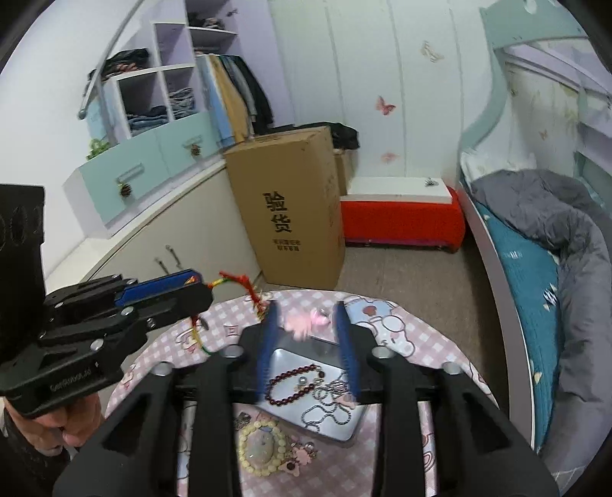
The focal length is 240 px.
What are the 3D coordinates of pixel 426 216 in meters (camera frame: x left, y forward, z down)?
(-0.691, 1.217, -0.188)

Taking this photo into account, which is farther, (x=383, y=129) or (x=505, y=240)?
(x=383, y=129)

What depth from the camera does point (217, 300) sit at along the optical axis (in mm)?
1077

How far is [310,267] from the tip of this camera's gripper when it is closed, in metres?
1.135

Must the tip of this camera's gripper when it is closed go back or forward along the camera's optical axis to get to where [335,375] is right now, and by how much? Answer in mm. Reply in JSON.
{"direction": "forward", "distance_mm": 123}

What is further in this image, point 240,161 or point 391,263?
point 391,263

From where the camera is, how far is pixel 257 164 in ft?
3.149

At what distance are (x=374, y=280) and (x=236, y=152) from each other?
99.0 cm

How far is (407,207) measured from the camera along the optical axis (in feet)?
4.028

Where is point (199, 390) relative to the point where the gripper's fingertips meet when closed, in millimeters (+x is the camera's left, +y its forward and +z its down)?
(33, -72, 6)

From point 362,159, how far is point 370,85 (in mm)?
518

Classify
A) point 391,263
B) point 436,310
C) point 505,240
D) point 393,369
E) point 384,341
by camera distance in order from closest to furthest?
point 393,369, point 384,341, point 505,240, point 436,310, point 391,263

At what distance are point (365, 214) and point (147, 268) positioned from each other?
114.3cm

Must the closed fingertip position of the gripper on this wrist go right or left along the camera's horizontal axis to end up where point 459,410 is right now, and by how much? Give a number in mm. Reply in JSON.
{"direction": "right", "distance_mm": 42}

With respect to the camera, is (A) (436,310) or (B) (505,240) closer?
(B) (505,240)

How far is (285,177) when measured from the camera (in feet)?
3.184

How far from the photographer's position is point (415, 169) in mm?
1401

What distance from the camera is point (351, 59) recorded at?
1.079m

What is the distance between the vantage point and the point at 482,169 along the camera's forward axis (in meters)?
1.072

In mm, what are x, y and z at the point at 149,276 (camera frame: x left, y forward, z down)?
(554, 708, 98)

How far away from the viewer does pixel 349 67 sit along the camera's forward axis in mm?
1120

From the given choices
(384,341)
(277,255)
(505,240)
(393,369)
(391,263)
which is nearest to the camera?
(393,369)

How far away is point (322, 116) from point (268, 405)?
1.571m

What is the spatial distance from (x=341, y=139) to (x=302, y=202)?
492 millimetres

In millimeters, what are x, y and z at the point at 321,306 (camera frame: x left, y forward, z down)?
(-24, 347, 86)

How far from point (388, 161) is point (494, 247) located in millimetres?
926

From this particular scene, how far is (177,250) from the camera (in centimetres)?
82.9
